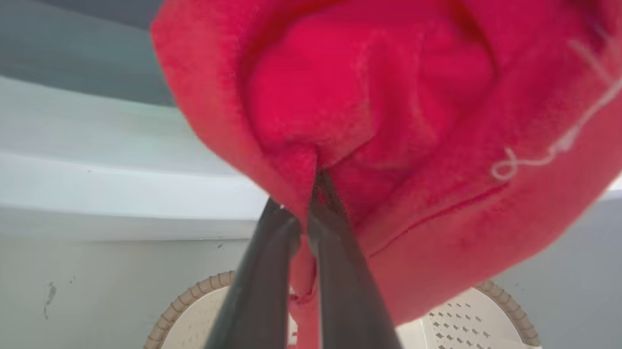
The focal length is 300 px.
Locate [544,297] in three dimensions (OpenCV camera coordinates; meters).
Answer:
(0.310, 0.164, 0.390)

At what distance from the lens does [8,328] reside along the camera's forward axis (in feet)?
1.206

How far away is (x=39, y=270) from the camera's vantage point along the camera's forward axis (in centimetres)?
38.9

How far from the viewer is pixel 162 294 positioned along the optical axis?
38.3 cm

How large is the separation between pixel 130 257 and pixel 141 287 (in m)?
0.043

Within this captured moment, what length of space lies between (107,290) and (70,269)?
0.062m

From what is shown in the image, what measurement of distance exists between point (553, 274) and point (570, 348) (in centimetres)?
9.0

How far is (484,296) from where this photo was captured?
0.250 m

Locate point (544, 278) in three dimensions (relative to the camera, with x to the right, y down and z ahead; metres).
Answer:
(0.315, 0.141, 0.397)

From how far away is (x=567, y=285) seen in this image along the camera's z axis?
0.394m

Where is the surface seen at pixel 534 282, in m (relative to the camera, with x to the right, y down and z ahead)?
(0.299, 0.145, 0.396)

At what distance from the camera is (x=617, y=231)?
16.39 inches

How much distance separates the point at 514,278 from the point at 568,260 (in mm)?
88

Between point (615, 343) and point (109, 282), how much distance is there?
2.175 feet

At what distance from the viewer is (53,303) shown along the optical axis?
1.241 ft

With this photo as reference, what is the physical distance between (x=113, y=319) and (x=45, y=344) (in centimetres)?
9.0

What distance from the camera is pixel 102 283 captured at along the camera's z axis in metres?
0.386

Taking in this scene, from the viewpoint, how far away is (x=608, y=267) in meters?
0.401
